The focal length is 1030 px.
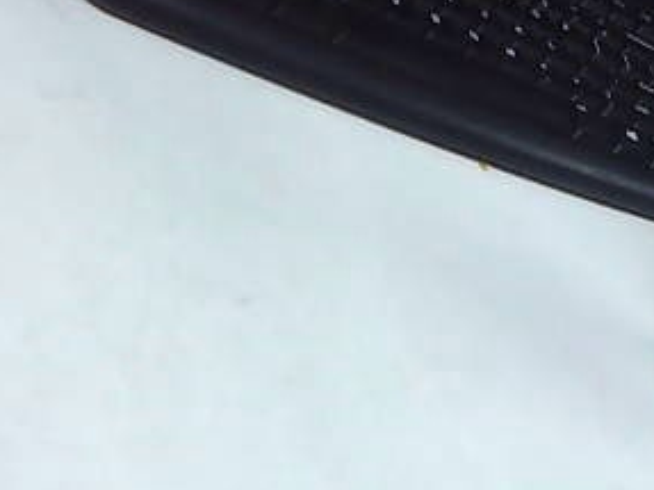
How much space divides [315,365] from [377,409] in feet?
0.064

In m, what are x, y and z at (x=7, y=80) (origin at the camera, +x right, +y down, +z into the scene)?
(-0.082, -0.043, 0.286)

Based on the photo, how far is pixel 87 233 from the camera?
26.1 centimetres

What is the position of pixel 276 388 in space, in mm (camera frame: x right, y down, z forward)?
(-12, 35, 256)

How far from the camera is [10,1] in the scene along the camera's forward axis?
1.018 feet

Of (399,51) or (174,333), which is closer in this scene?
(174,333)

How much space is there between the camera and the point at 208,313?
26.2cm

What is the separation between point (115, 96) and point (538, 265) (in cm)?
15.2

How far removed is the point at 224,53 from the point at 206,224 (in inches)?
3.06

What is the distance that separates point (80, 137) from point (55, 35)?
0.043 metres

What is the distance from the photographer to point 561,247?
0.375m

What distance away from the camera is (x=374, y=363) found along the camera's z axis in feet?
0.916

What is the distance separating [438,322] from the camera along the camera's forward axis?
306 millimetres

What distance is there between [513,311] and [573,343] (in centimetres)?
2.5

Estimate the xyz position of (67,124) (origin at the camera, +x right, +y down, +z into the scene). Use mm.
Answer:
(-67, -32, 285)

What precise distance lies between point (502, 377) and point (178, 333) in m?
0.101

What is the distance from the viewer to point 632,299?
1.235 ft

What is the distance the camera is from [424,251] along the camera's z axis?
32.9cm

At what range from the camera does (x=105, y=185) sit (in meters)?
0.276

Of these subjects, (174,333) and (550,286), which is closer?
(174,333)
